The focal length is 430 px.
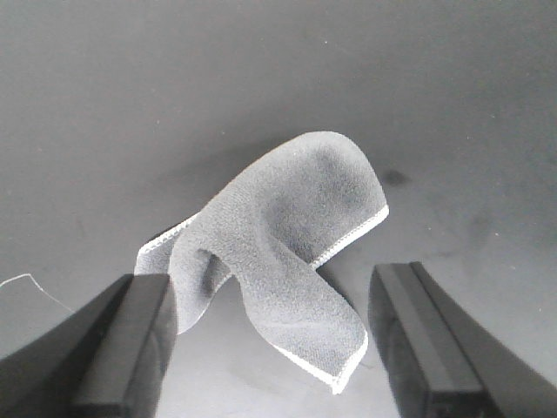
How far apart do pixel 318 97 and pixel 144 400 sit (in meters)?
0.26

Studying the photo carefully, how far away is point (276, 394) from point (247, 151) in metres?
0.17

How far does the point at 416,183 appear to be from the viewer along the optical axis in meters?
0.30

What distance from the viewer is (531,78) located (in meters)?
0.31

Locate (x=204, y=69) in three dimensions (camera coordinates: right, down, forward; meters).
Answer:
(-0.048, -0.090, 0.317)

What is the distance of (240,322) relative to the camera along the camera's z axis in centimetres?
29.7

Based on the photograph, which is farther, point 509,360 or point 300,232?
point 300,232

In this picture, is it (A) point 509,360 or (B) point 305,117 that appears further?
(B) point 305,117

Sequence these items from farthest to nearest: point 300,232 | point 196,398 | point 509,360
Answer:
point 196,398
point 300,232
point 509,360

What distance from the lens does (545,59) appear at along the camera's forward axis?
0.31 meters

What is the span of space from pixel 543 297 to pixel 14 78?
1.345 ft

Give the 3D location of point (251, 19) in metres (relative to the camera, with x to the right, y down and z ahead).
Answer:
(-0.013, -0.125, 0.313)

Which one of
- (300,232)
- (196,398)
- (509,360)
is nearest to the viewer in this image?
(509,360)

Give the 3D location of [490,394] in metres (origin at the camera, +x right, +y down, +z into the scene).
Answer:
(0.034, 0.032, 0.067)

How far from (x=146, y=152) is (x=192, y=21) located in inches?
4.12

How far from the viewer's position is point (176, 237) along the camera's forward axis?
0.28 meters

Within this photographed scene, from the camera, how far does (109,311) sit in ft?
0.30

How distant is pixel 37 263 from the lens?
1.005ft

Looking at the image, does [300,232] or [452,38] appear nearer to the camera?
[300,232]

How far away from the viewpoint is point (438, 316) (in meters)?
0.09

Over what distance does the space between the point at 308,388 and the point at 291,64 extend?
22.5 centimetres

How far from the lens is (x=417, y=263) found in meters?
0.11

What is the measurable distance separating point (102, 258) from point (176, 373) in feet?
0.31
